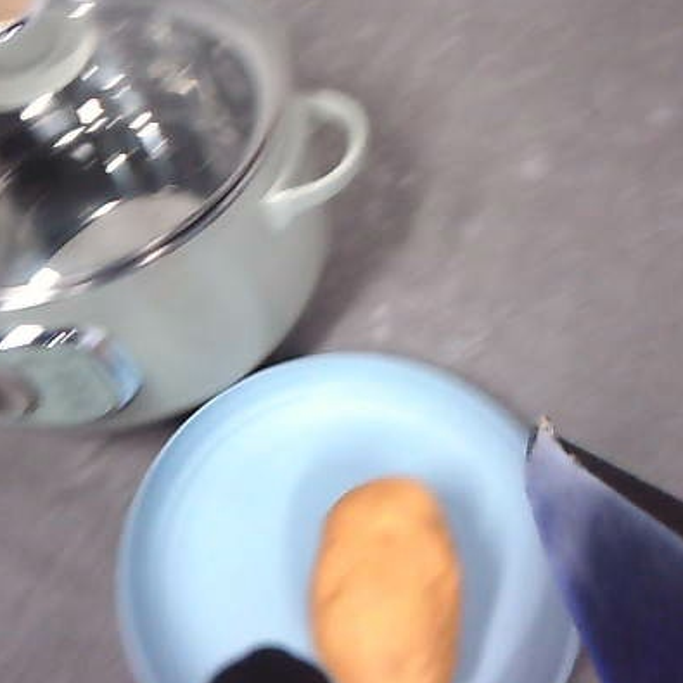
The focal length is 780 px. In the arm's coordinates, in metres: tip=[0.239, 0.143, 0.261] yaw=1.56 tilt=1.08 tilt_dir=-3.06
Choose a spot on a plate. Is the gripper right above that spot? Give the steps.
Plate: pixel (225, 543)
Going straight down, the gripper lands: below the picture
Gap right in the picture ~ -0.052 m
Gap up in the picture ~ 0.086 m
Picture right, in the arm's axes = (cos(yaw), sin(yaw)) = (cos(1.56), sin(1.56)) = (0.011, 1.000)
Picture up, in the arm's axes = (-sin(yaw), cos(yaw)) = (-1.000, 0.011)
Move = gap right * picture right + gap up * picture up = -0.052 * (0.011, 1.000) + 0.086 * (-1.000, 0.011) = (-0.087, -0.051) m
New position = tip + move = (0.239, 0.143) + (-0.087, -0.051) = (0.152, 0.092) m
Length of the move = sqrt((-0.087)**2 + (-0.051)**2) = 0.101 m
Lined up (within 0.02 m)? 0.101 >= 0.02, so no
